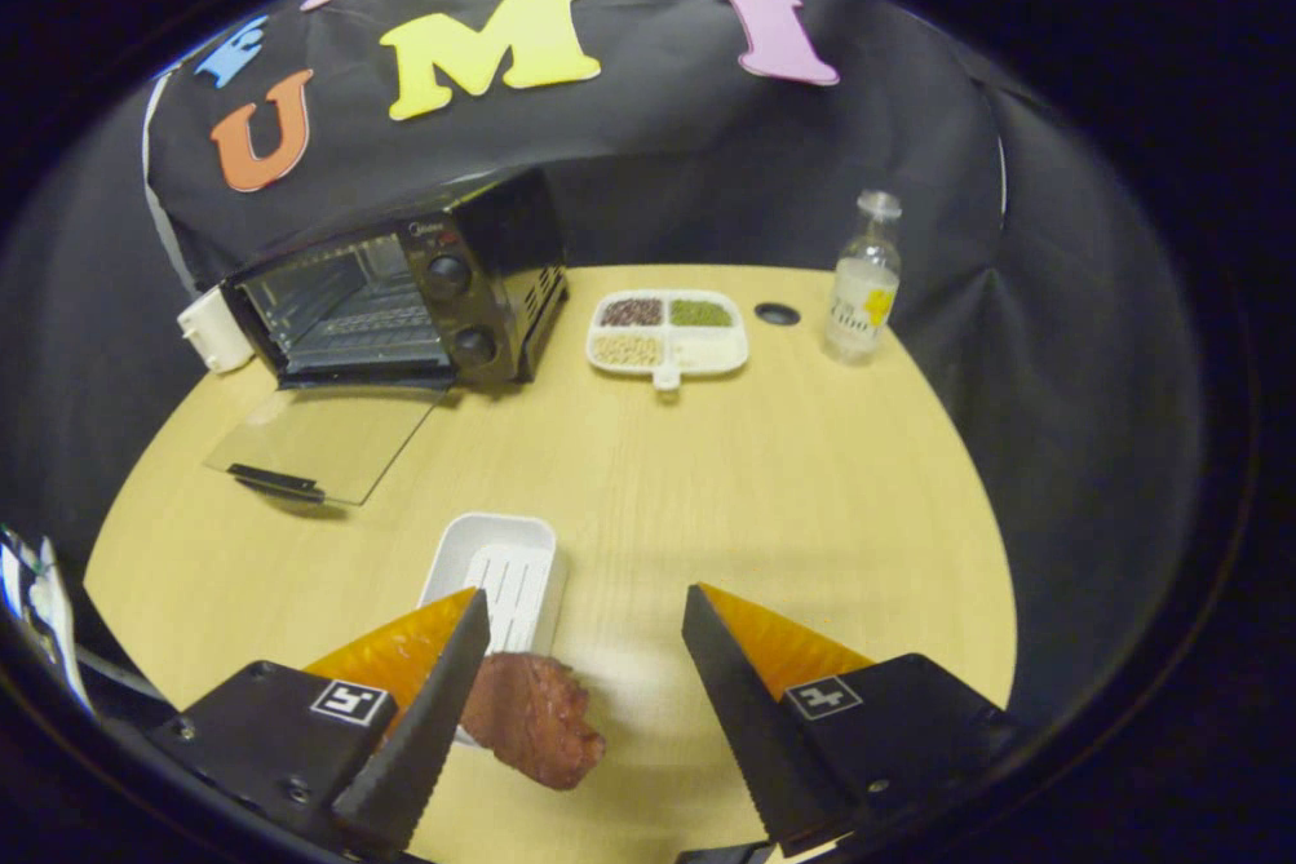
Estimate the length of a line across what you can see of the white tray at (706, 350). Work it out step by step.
Real size: about 16.0 cm
Opposite edges: (587, 340), (746, 340)
Size in pixels = 746 - 587 = 159 px
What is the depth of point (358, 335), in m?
0.45
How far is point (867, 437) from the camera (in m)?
0.30
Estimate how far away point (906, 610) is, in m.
0.18
